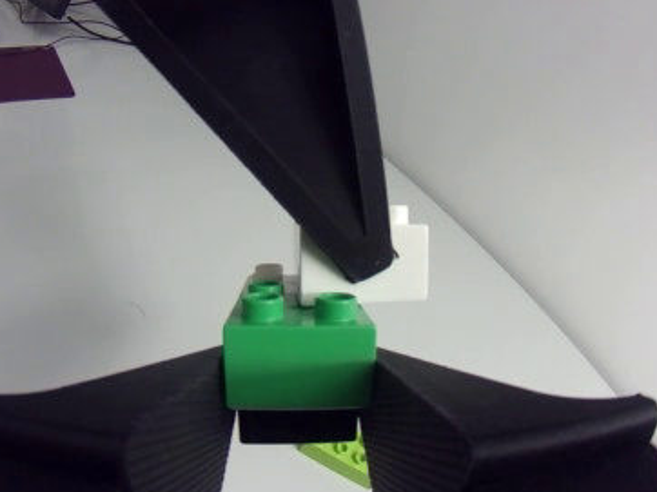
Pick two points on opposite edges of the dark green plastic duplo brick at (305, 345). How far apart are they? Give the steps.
Physical size ≈ 3.1 cm
Edge pixels: (224, 345), (374, 345)
Apparent size = 374 - 224 = 150 px
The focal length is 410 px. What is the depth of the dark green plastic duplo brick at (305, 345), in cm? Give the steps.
Distance from the camera = focal length × physical size / apparent size = 410 × 3.1 / 150 = 8.5 cm
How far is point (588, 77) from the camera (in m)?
0.476
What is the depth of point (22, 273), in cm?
28.1
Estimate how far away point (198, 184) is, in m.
0.469
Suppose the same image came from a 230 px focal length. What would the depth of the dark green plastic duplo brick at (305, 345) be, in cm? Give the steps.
Distance from the camera = focal length × physical size / apparent size = 230 × 3.1 / 150 = 4.8 cm
